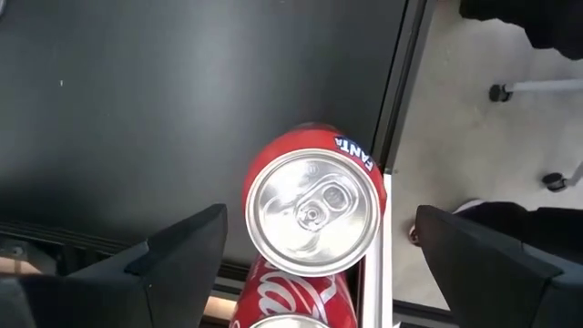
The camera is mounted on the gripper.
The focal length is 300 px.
lens-to-red can at <311, 211> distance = 12 centimetres
distance from camera to pixel <499, 169> = 104 centimetres
measured depth of pixel <342, 189> = 11 centimetres
